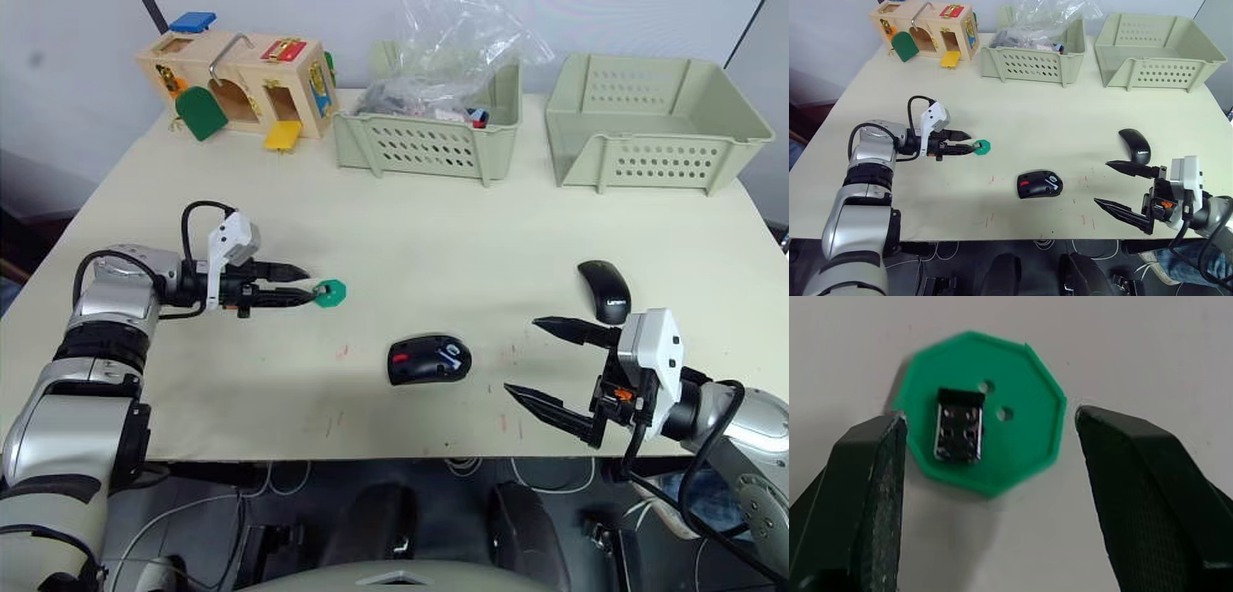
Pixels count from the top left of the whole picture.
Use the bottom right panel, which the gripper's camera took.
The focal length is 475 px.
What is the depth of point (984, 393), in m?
0.128
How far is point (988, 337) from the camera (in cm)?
13.7
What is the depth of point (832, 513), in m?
0.064
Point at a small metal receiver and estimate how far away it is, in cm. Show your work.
Pixel: (959, 427)
Edge pixels: (956, 462), (961, 389)
Apparent size = sqrt((961 - 956)^2 + (462 - 389)^2) = 73 px
Physical size ≈ 1.9 cm
Distance from the camera = focal length * physical size / apparent size = 475 * 1.9 / 73 = 12.4 cm
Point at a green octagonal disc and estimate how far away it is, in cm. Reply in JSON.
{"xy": [984, 411], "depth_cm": 12.6}
